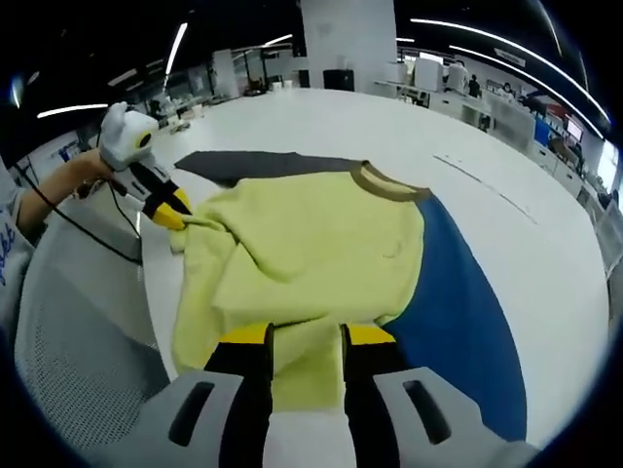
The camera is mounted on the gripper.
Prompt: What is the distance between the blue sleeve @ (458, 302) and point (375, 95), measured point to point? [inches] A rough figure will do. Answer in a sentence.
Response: The distance separating the blue sleeve @ (458, 302) and point (375, 95) is roughly 118 inches.

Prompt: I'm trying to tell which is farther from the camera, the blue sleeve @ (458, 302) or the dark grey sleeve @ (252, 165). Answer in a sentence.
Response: Between the blue sleeve @ (458, 302) and the dark grey sleeve @ (252, 165), the more distant from the lens is the dark grey sleeve.

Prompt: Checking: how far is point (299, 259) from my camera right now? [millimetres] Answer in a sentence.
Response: The range from the camera to point (299, 259) is 208 millimetres.

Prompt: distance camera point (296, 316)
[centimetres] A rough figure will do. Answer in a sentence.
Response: In this image, the depth of point (296, 316) is roughly 13 centimetres.

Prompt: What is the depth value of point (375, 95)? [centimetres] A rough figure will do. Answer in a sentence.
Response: Point (375, 95) lies at roughly 227 centimetres from the camera.

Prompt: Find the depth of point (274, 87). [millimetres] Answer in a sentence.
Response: The distance from the camera to point (274, 87) is 1260 millimetres.

